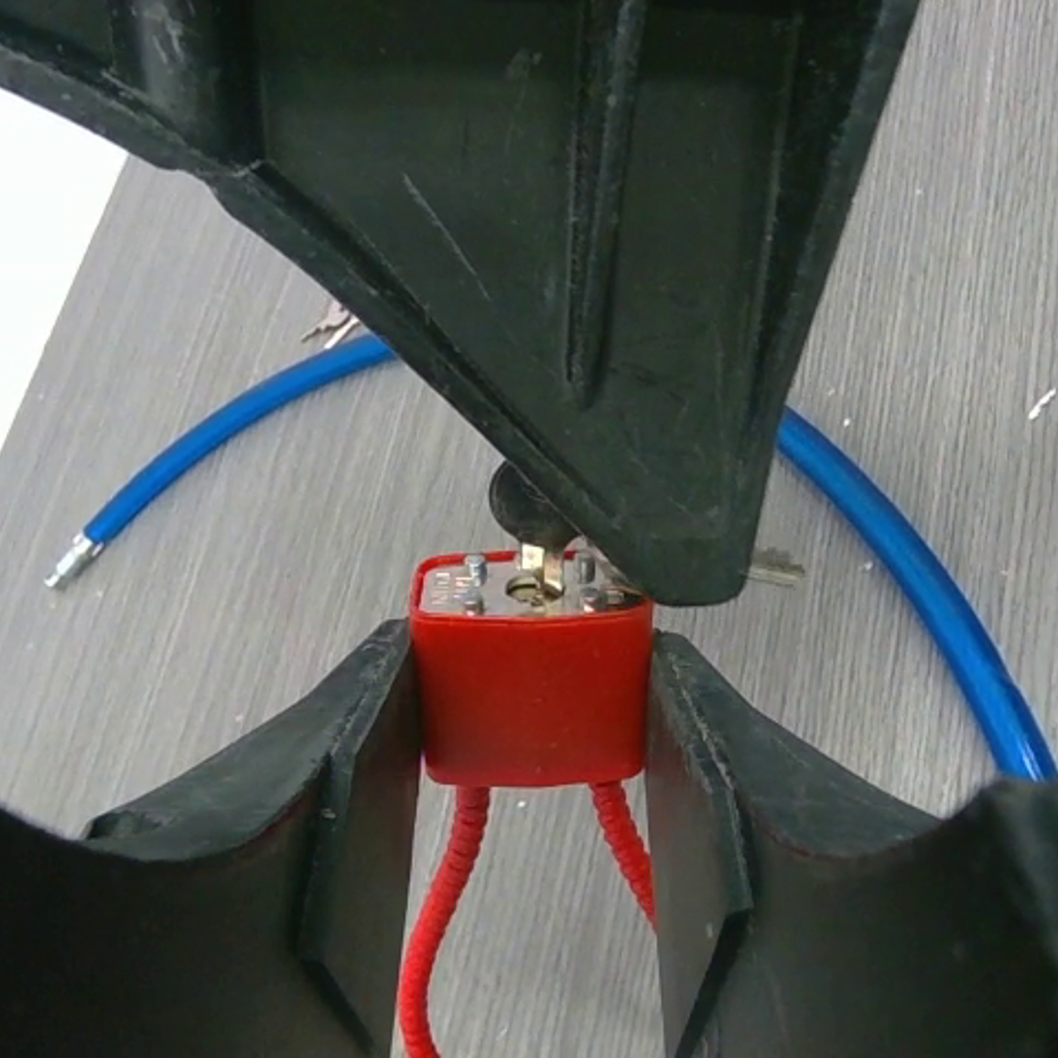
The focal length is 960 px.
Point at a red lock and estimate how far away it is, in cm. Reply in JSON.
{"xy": [530, 655], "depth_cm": 12.9}
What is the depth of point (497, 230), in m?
0.094
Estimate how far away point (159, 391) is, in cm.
47.2
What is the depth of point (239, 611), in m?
0.383
